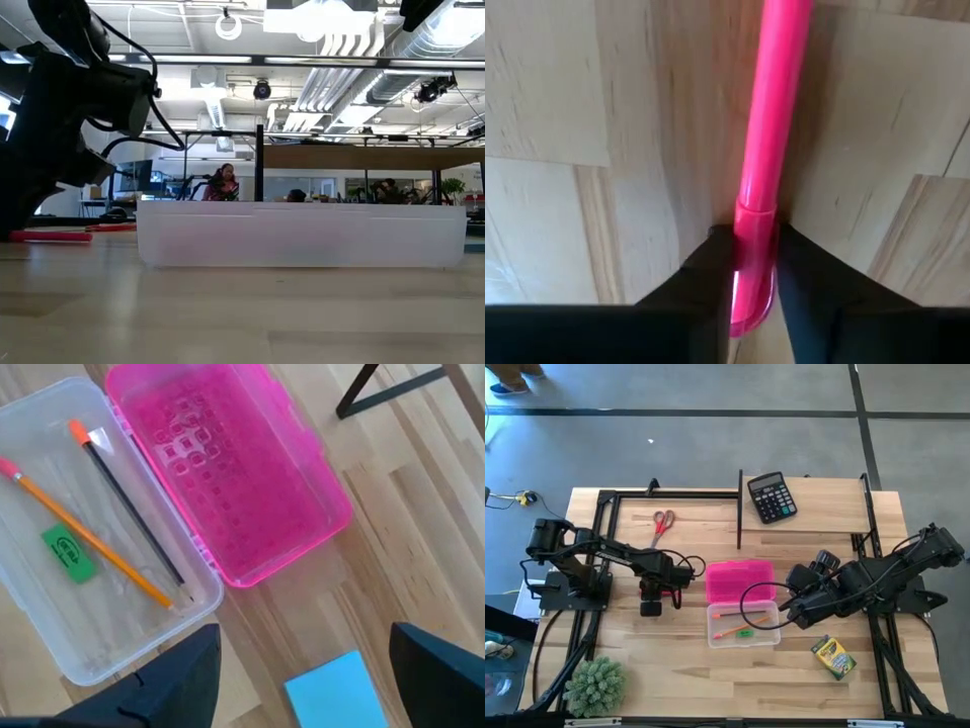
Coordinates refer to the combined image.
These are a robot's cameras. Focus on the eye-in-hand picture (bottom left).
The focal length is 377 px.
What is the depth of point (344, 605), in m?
0.36
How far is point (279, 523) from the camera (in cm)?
35.6
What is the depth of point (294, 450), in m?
0.37
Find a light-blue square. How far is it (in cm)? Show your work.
Location: (336, 706)
Opposite edges: (299, 723), (375, 690)
Span in the image = sqrt((375 - 299)**2 + (723 - 690)**2) = 83 px
True span ~ 7.8 cm
Depth = focal length * true span / span in the image = 377 * 7.8 / 83 = 35.4 cm
